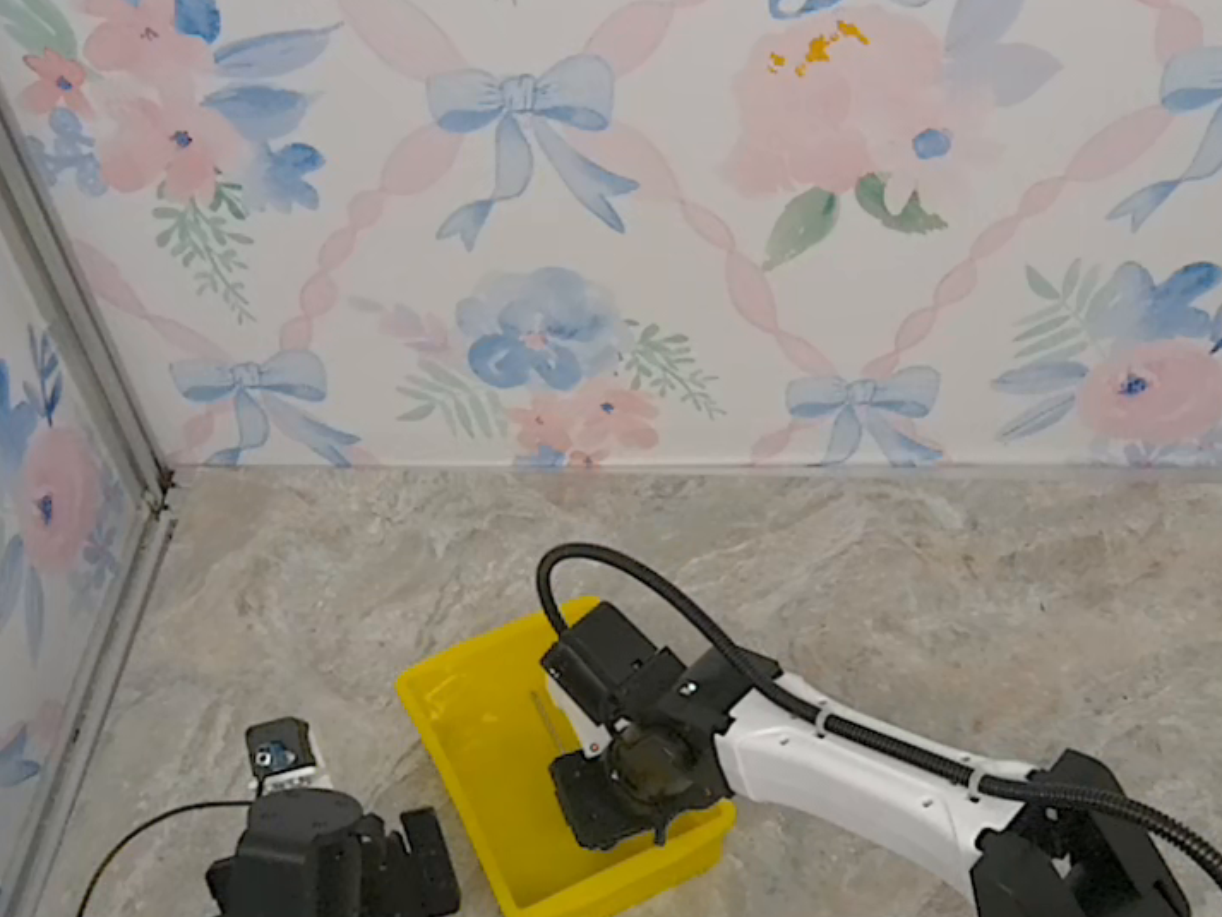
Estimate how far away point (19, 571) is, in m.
1.05
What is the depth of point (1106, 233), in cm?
106.1
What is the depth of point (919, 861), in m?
0.65
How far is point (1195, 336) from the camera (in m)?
1.15
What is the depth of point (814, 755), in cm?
68.1
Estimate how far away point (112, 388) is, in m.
1.16
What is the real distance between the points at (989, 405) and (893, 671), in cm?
29.3
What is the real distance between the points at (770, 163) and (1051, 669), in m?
0.48
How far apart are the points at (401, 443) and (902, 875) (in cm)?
62.2
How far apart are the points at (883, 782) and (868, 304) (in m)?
0.59
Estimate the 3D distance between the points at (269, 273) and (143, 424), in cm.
22.7
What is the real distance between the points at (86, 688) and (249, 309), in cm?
36.5
